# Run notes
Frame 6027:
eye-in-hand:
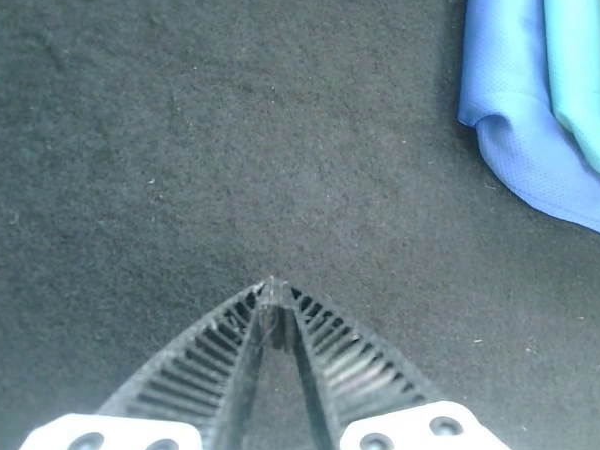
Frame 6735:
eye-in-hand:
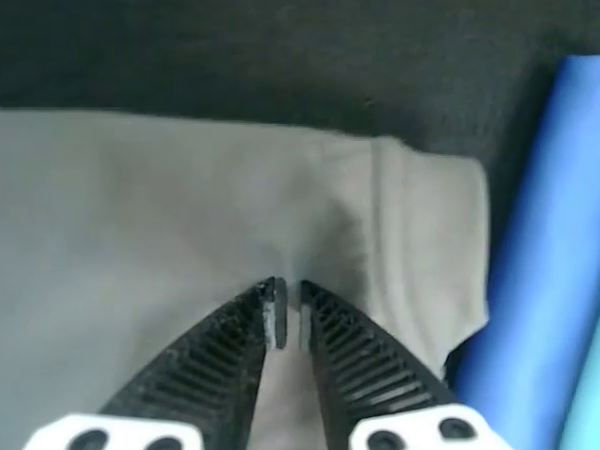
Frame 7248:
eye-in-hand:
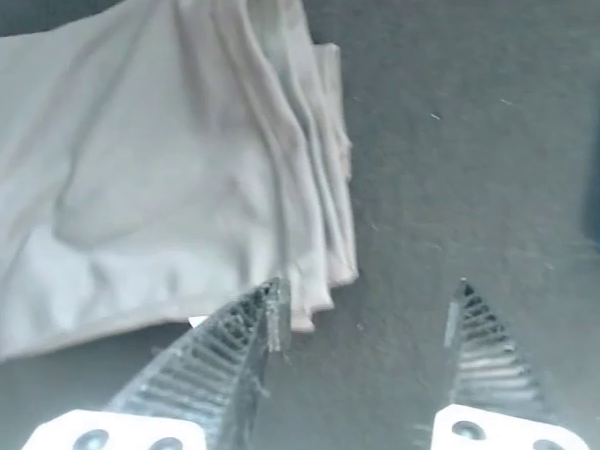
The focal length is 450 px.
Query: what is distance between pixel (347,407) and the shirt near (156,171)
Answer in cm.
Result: about 15.4 centimetres
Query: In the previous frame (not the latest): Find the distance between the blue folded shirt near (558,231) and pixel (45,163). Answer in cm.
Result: about 14.8 centimetres
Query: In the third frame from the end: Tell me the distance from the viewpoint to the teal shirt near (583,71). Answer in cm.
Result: about 16.9 centimetres
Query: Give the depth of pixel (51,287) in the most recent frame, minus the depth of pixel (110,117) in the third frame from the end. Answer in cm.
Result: 8.0 centimetres
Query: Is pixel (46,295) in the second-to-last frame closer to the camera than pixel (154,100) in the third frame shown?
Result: yes
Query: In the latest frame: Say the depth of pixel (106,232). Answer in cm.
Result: about 23.8 centimetres
